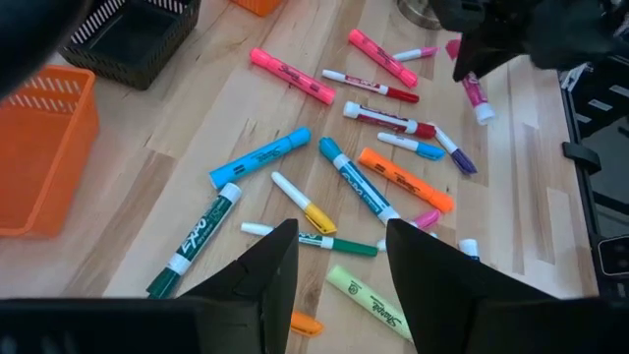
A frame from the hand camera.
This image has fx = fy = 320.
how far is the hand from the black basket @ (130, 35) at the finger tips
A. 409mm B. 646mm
A.

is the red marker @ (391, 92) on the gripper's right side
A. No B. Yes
B.

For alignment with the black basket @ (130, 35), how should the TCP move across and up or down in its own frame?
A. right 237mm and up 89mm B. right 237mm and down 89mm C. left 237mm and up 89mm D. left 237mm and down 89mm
C.

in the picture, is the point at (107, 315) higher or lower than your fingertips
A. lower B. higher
A.

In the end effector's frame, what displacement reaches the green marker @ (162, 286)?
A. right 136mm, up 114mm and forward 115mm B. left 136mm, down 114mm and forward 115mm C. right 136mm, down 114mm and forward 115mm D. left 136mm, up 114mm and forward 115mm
B.

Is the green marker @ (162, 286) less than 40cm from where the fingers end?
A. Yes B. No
A.

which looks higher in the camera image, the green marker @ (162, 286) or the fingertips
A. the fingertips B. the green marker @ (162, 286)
A.

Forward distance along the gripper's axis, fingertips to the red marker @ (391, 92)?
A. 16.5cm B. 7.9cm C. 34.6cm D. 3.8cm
C.

